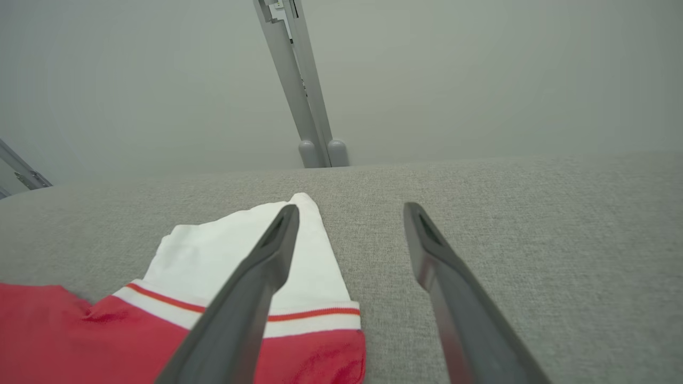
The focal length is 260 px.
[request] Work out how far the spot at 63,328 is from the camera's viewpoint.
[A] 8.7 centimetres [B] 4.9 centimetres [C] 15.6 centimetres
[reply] C
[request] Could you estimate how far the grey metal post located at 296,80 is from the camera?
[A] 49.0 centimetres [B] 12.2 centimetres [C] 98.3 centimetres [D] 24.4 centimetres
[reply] A
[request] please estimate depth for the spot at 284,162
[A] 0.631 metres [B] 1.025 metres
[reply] A
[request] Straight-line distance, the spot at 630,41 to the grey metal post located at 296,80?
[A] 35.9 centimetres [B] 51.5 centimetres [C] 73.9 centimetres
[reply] B
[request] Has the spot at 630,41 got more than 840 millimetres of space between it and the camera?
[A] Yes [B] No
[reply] B
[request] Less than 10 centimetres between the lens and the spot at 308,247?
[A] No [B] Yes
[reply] A
